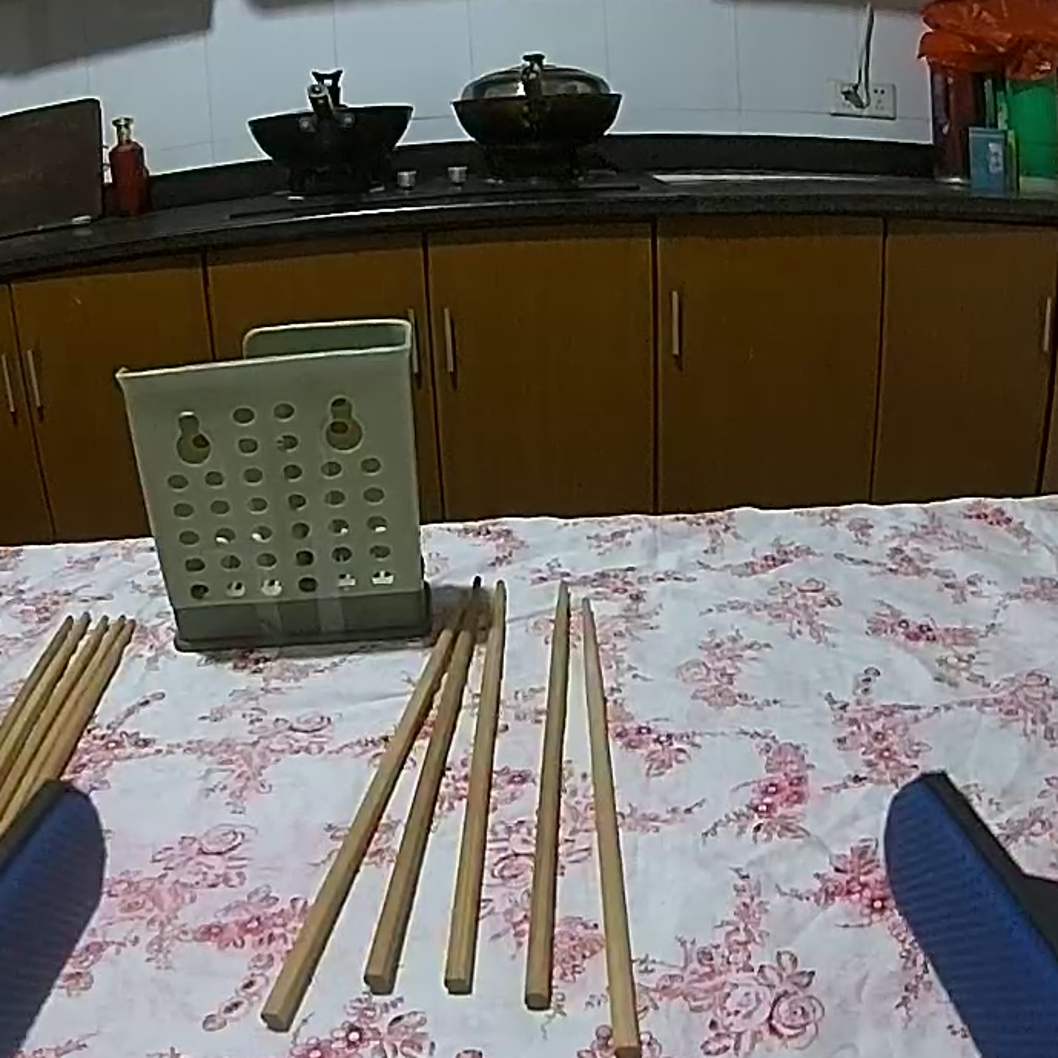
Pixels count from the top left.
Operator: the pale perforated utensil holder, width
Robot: 13.2 cm
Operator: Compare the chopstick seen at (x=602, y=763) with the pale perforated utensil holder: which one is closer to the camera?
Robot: the chopstick
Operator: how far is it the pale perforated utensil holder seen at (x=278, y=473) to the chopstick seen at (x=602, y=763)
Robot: 19.6 cm
